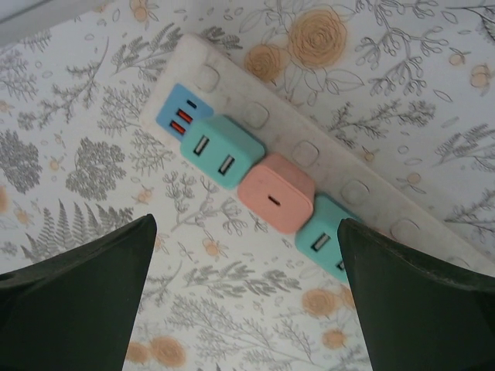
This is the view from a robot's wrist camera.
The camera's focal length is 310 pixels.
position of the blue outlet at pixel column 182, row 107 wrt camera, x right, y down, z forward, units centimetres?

-4.7, -5.4, 21.5

